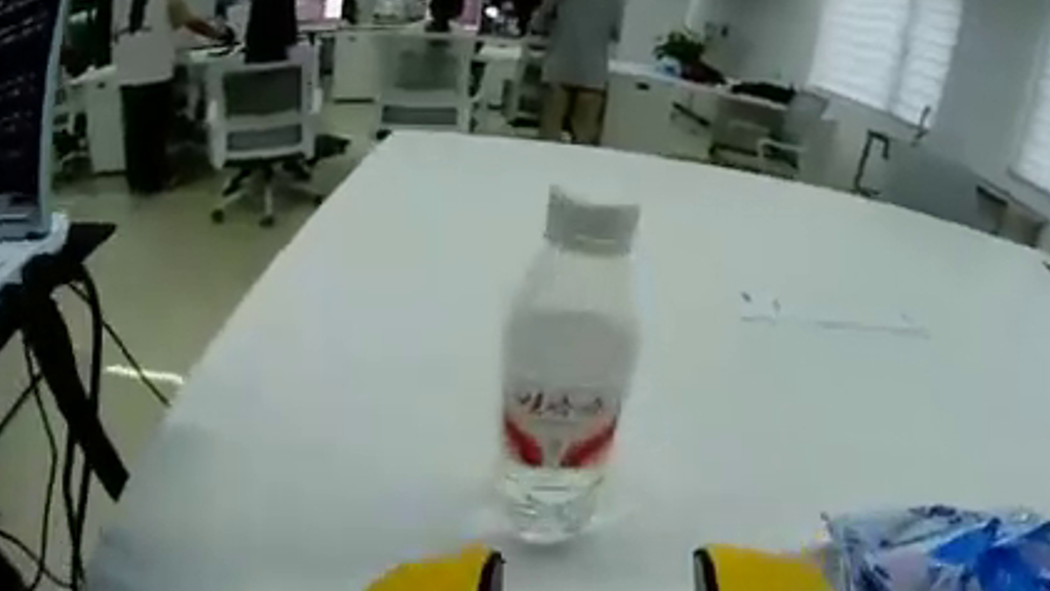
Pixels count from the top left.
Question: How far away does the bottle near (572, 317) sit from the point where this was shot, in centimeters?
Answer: 19.2

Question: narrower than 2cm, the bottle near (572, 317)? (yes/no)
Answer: no

